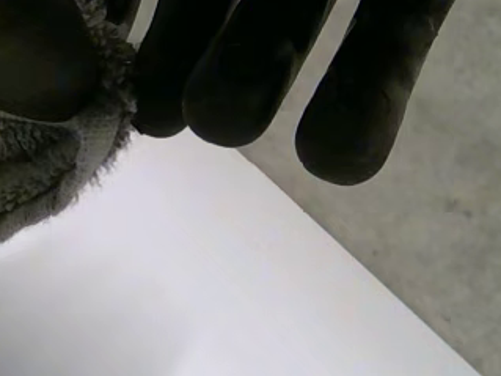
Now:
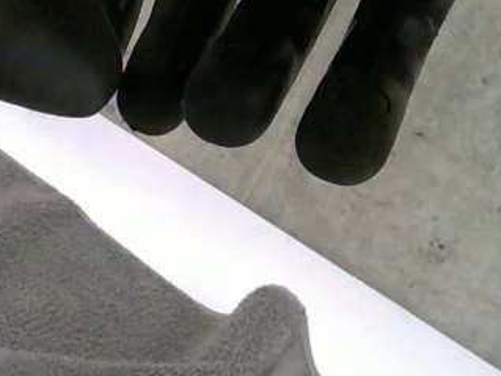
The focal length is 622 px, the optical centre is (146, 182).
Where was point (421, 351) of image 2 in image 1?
[240, 183]
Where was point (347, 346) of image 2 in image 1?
[169, 162]
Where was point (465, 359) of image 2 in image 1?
[279, 199]
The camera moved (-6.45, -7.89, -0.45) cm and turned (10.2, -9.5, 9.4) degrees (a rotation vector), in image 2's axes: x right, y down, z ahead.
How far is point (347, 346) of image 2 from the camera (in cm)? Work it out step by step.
Match in image 1: (169, 162)
Lens distortion: small
Without the rotation = (169, 162) rotated by (-10.2, 9.5, -9.4) degrees = (280, 262)
Disparity in y = 262 - 346 = -84 px
Pixels from centre = 262 - 182 = 80 px
Depth = (focal length * move down - pixels from centre * move ahead) / disparity = (622 * (-7.89) - 80 * (-0.45)) / (-84) = (-4907.58 - (-36)) / (-84) = -4871.58 / (-84) = 58.0 cm
